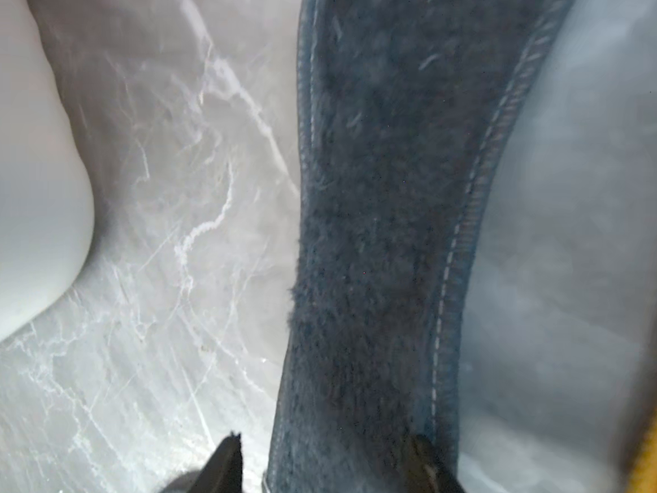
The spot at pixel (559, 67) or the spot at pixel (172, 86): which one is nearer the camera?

spot at pixel (559, 67)

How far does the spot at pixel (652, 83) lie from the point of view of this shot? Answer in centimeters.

11.2

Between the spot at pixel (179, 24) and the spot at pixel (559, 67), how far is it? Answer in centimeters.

14.2

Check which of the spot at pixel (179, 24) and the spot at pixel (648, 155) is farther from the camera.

spot at pixel (179, 24)

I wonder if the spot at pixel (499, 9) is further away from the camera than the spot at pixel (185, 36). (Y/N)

N

